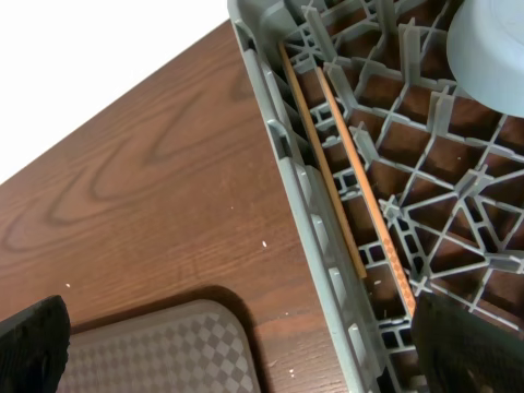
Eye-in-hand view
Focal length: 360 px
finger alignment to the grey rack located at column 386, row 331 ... Right by 12.2 cm, down by 14.4 cm
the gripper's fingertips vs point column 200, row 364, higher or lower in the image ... Higher
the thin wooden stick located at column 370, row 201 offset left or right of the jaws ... Right by 11.3 cm
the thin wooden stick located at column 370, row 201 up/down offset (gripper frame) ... Down by 5.6 cm
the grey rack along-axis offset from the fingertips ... 13.9 cm
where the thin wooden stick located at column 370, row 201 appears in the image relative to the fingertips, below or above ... Above
